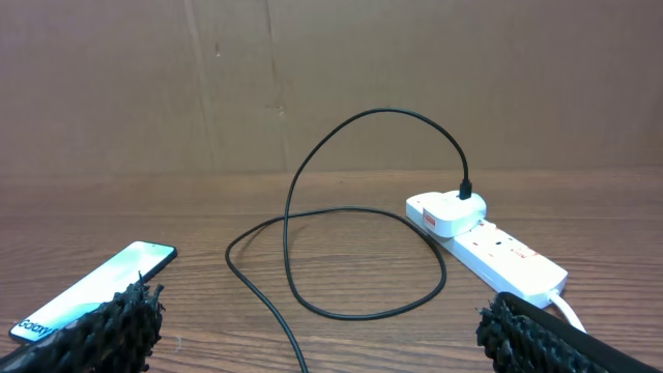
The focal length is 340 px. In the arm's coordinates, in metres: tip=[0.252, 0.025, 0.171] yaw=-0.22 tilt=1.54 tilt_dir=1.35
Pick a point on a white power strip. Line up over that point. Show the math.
White power strip: at (497, 249)
Where the gripper would land: below the image
Error right in the image ≈ 0.169 m
Error up in the image ≈ 0.221 m
Image right, in the arm's axes = (cos(yaw), sin(yaw)) = (cos(-0.22), sin(-0.22)) = (0.976, -0.218)
Image up, in the arm's axes = (-sin(yaw), cos(yaw)) = (0.218, 0.976)
Move = error right * image right + error up * image up = 0.169 * (0.976, -0.218) + 0.221 * (0.218, 0.976) = (0.213, 0.179) m
New position = tip + move = (0.252, 0.025) + (0.213, 0.179) = (0.465, 0.204) m
Length of the move = sqrt(0.213^2 + 0.179^2) = 0.278 m
Lined up before moving (within 0.02 m)? 0.278 >= 0.02, so no
